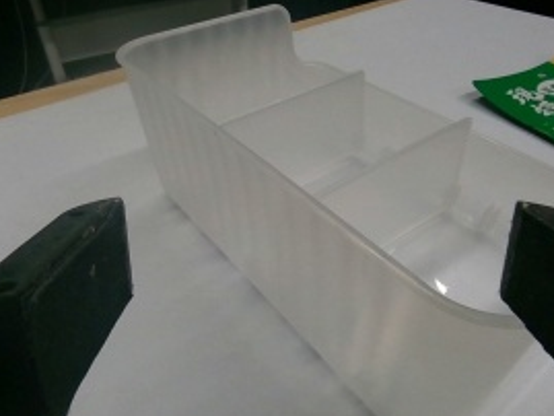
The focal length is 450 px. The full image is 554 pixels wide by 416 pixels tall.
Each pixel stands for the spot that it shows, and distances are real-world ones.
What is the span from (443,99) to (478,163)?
6.23 inches

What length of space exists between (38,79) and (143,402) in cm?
167.3

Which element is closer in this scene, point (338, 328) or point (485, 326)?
point (485, 326)

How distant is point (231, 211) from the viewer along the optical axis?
0.200 meters

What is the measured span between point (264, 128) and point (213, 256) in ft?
0.251

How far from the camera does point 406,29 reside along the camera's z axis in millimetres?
516

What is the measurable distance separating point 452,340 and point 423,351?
0.014m

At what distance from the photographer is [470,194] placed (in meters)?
0.255

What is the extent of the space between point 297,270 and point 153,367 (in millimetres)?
82

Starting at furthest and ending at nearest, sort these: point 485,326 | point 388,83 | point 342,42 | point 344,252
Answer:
point 342,42 > point 388,83 > point 344,252 > point 485,326

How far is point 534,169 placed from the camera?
224 mm

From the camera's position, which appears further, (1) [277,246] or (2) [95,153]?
(2) [95,153]

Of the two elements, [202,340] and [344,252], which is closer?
[344,252]

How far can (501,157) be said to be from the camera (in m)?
0.234

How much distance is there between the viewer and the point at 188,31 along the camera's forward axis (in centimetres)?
25.7

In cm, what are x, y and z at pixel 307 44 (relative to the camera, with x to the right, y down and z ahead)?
(3.4, -17.8, 48.2)

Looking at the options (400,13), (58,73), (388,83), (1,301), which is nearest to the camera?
(1,301)

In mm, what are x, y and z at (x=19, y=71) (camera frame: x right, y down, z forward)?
(-886, -471, 1507)

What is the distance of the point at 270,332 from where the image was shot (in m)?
0.210

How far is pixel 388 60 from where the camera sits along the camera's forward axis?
44.7 cm

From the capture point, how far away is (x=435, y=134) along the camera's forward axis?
0.219 meters

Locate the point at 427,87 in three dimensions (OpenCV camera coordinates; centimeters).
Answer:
(13.5, -10.9, 40.0)

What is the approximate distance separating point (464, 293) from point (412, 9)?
468 millimetres
